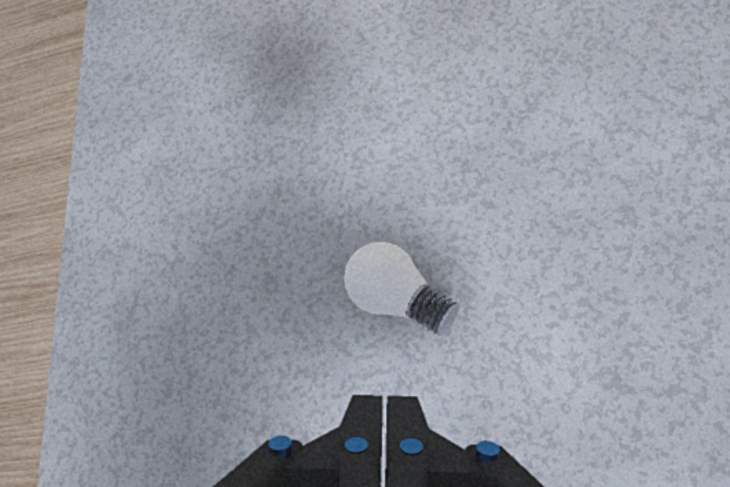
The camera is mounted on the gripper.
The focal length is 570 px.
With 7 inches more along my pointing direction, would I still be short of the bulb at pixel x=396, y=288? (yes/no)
no
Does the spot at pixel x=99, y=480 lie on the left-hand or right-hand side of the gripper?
left
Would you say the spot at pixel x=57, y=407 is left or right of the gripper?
left
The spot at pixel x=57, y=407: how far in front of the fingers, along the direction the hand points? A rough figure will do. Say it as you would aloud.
five inches
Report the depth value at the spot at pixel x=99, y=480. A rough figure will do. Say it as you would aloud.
eleven inches
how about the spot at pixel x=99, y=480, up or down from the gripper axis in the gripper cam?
down
